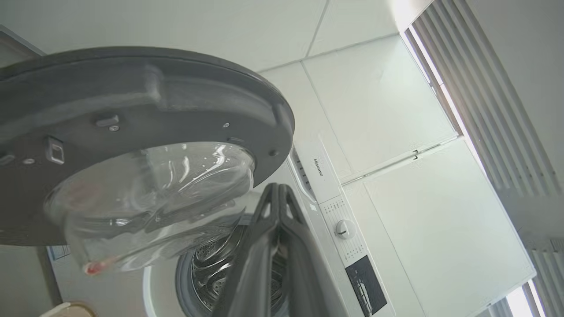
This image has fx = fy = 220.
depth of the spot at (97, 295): 51.6 centimeters.
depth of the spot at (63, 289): 51.3 centimeters.
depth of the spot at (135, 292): 52.7 centimeters.
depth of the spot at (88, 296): 51.4 centimeters.
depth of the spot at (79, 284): 51.9 centimeters.
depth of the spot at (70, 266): 53.5 centimeters.
